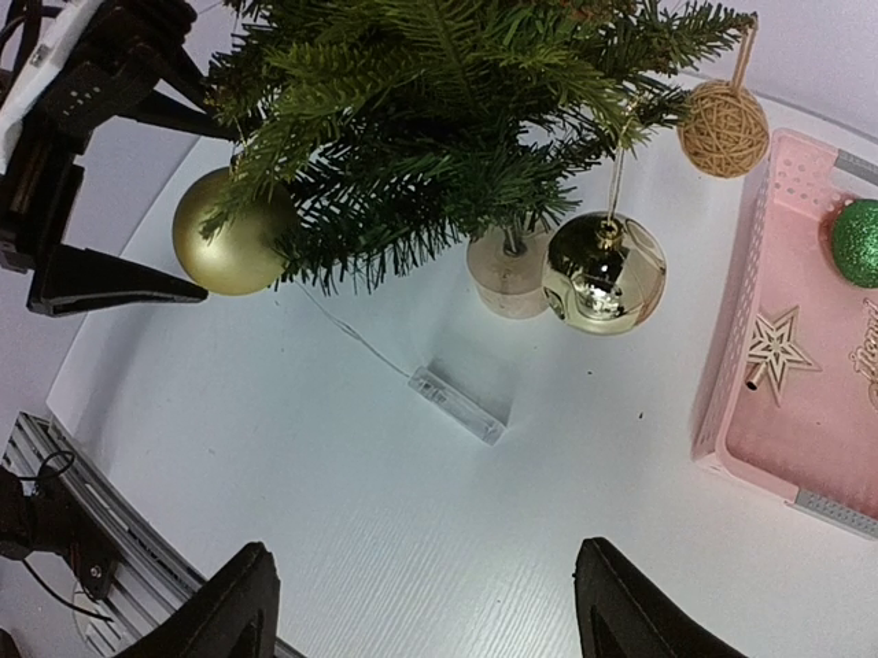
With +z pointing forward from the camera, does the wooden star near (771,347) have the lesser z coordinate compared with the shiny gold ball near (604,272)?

No.

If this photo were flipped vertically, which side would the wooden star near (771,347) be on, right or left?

Right.

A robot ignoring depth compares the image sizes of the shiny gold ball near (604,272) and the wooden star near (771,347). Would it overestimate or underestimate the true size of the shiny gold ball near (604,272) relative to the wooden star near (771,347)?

Overestimate.

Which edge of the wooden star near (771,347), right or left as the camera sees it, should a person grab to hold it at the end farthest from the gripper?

Right.

